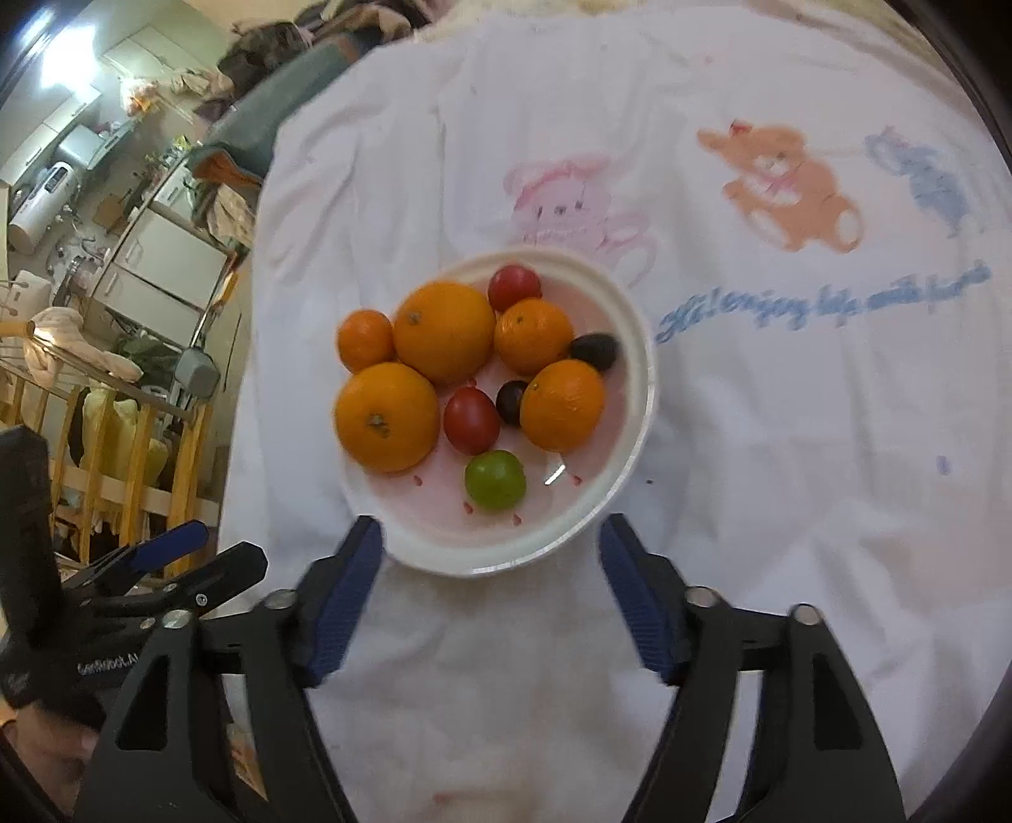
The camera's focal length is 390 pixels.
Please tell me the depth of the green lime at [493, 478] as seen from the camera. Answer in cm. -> Approx. 18.9 centimeters.
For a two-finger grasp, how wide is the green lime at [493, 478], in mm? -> Approx. 30 millimeters.
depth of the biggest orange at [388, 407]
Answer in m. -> Approx. 0.200 meters.
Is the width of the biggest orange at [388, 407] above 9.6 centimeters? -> No.
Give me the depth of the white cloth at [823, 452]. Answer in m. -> Approx. 0.134 meters.
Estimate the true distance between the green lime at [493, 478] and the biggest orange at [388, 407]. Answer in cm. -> Approx. 6.6 centimeters.
